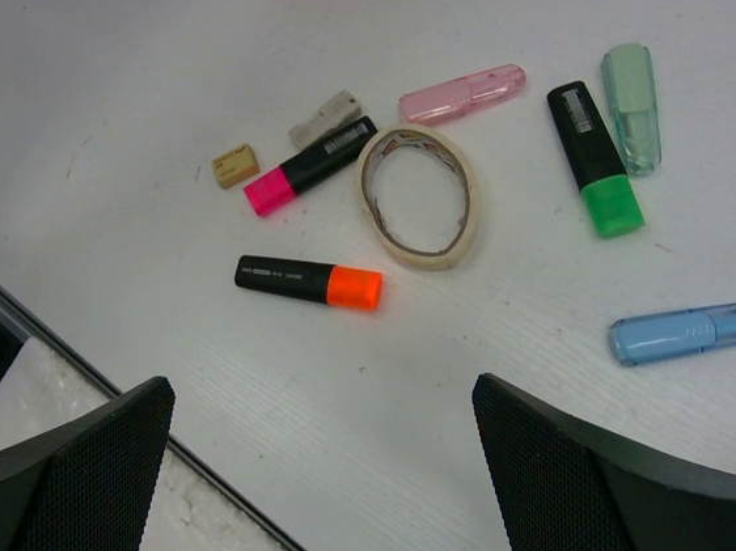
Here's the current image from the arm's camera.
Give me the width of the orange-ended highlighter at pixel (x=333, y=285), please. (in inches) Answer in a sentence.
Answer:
I'd say 1.0 inches.
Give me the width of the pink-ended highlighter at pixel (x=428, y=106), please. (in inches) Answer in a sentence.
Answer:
I'd say 0.9 inches.
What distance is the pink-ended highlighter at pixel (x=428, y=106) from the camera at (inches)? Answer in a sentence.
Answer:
It's about 13.8 inches away.
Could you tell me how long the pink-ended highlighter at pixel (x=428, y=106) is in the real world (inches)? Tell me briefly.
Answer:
Maybe 3.4 inches.
